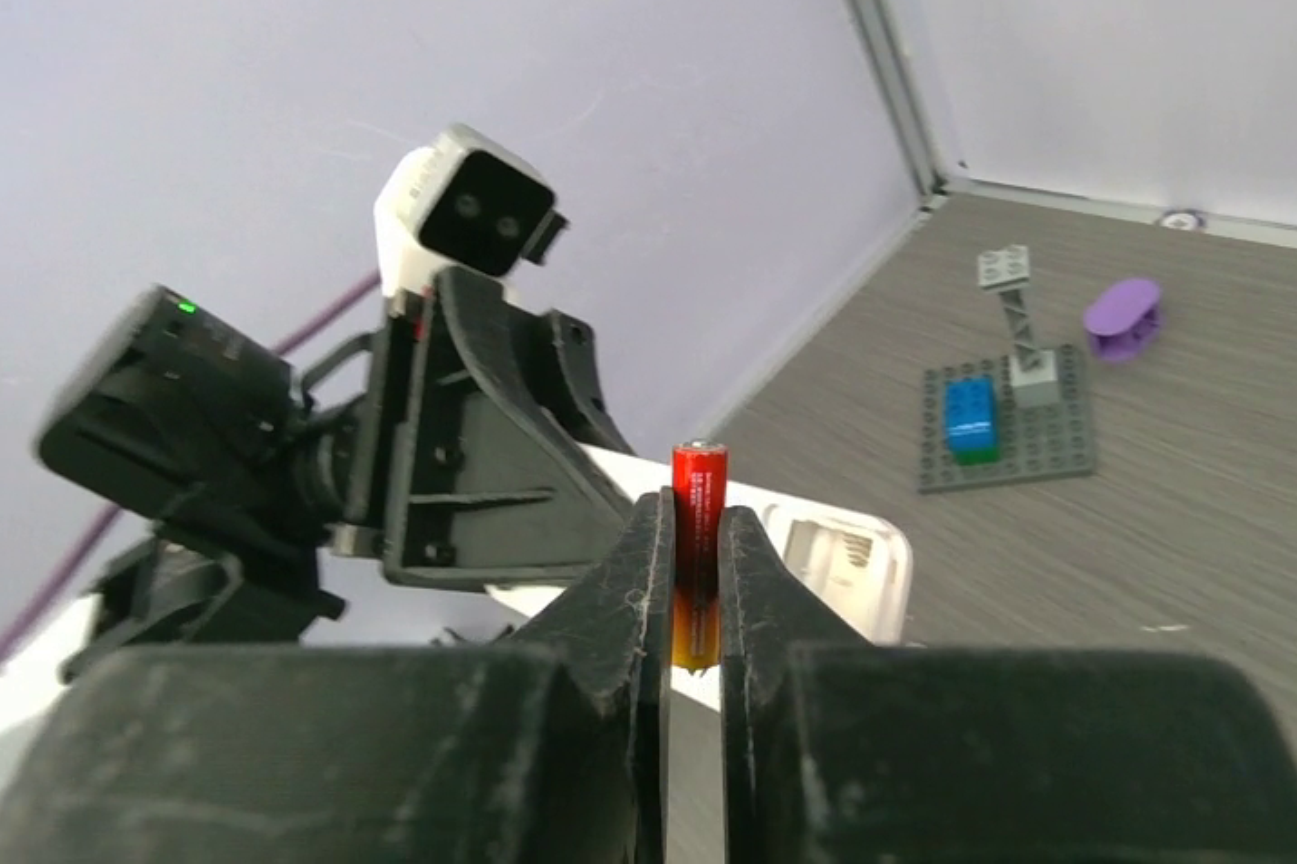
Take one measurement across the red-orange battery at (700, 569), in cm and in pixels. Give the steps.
True size ~ 4.1 cm
Edge pixels: (700, 441), (700, 669)
Apparent size = 669 - 441 = 228 px
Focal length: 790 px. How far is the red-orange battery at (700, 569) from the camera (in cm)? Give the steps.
Distance from the camera = focal length * true size / apparent size = 790 * 4.1 / 228 = 14.2 cm
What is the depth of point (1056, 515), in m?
0.553
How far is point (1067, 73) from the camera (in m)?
0.686
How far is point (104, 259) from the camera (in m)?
0.525
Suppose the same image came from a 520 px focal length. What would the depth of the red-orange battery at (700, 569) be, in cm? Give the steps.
Distance from the camera = focal length * true size / apparent size = 520 * 4.1 / 228 = 9.4 cm
